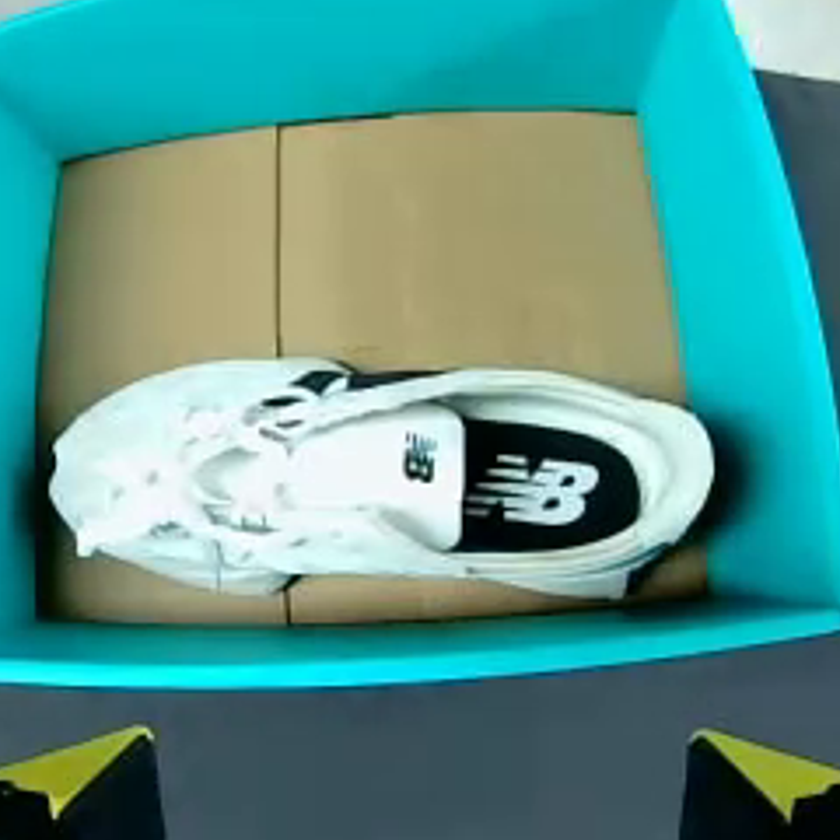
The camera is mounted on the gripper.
(1) If a visual-servo error is the sneaker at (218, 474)'s pixel position minus the shoebox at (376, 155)'s, does the x part of that error point left or right?
A: right
B: left
Solution: B
(2) If you packed items into a bag while scanning the picture left to right, would the black insole go in after the shoebox?
A: no
B: yes
Solution: B
(3) Tapping the sneaker on its right edge sends it which way, away from the centre or toward the centre of the image?
A: toward the centre
B: away from the centre
Solution: B
(4) Someone directly in front of the camera, looking back at it, wants to face the black insole. Should they turn left or right?
A: left
B: right
Solution: A
